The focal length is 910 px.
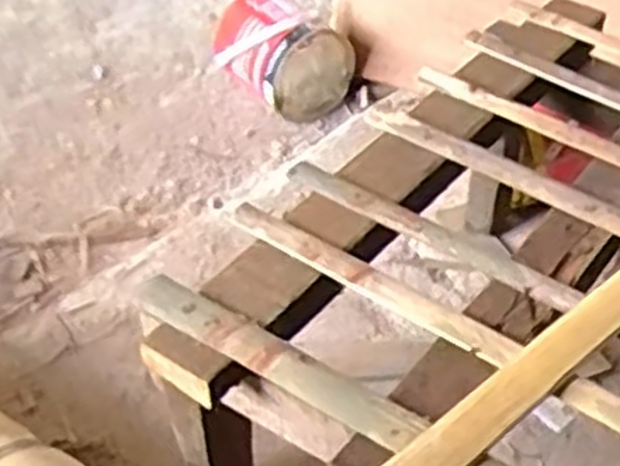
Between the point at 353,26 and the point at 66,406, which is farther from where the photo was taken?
the point at 353,26

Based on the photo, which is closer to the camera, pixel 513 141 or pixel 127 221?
pixel 513 141

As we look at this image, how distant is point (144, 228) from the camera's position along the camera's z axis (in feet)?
4.118

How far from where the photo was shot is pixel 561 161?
113.8cm

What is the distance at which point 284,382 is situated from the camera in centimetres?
64.4

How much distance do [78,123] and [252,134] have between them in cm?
25.0

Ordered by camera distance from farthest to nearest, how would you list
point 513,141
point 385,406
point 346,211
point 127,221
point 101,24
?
point 101,24 → point 127,221 → point 513,141 → point 346,211 → point 385,406

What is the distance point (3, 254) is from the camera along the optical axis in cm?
122.1

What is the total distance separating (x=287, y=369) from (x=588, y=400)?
210mm

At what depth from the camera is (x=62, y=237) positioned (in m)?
1.261

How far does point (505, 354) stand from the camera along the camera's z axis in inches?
25.32

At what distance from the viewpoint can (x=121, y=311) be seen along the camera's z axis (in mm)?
1100

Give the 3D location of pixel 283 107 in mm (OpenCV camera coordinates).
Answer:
(-39, -194, 1442)

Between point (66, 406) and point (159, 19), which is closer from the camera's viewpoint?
point (66, 406)

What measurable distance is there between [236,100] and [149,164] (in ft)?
0.620

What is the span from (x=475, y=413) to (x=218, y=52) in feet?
3.308

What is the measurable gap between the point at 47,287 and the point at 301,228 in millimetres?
513

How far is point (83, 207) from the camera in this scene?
1291mm

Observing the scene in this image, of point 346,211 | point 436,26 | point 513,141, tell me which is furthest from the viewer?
point 436,26

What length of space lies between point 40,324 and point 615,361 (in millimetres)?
671

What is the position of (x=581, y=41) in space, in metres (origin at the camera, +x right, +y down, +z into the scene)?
(0.299, -0.212, 0.980)

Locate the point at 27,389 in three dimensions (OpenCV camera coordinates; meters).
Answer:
(-0.299, 0.168, 1.027)

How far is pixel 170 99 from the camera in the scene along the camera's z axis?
59.29 inches
